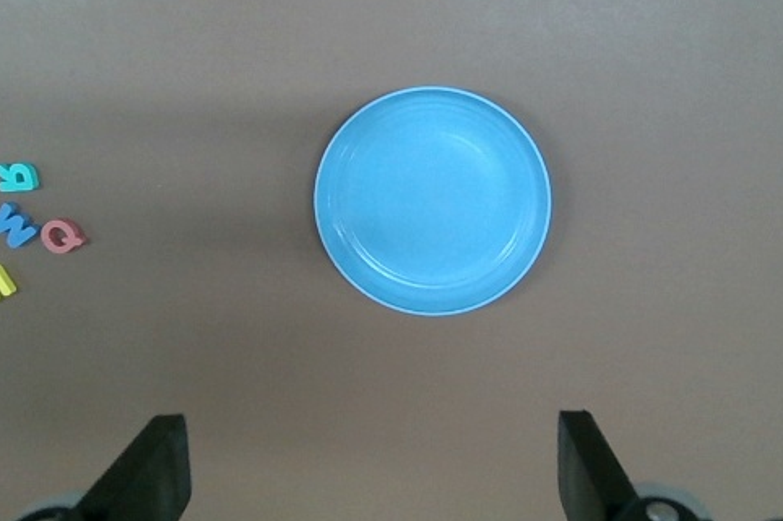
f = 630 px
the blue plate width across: 0.198 m
